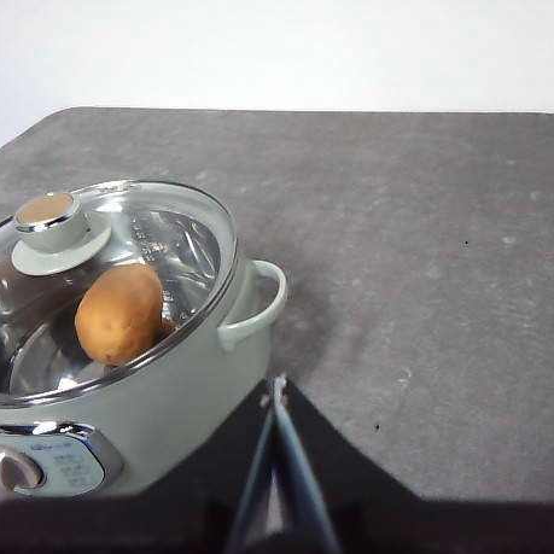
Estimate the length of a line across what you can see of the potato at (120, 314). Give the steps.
Real size ≈ 6.4 cm
Opposite edges: (76, 316), (160, 313)
Apparent size = √((160 − 76)² + (316 − 313)²) = 84 px
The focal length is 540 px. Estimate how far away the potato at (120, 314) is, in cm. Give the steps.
Distance = focal length × real size / apparent size = 540 × 6.4 / 84 = 41.1 cm
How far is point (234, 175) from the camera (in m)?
0.744
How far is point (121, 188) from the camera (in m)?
0.466
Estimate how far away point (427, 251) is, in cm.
55.7
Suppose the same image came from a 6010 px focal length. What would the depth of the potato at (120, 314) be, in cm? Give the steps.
Distance = focal length × real size / apparent size = 6010 × 6.4 / 84 = 457.9 cm
